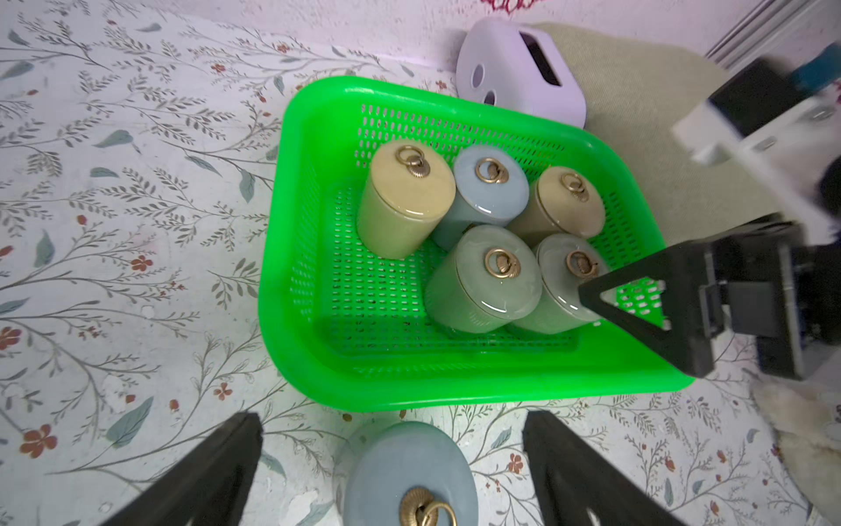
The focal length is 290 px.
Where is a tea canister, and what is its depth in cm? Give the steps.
Pixel: (410, 185)
Opposite edges: (392, 258), (421, 143)
Apparent size = √((421 - 392)² + (258 - 143)²) = 119 px
Real size ≈ 10.8 cm
Depth = focal length × real size / apparent size = 290 × 10.8 / 119 = 26.3 cm
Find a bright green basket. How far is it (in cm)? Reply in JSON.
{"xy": [357, 347], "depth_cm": 26.8}
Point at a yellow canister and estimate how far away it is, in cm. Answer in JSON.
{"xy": [565, 207], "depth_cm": 28.1}
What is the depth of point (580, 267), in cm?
25.5
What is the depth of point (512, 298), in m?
0.226
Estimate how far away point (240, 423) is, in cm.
8.7
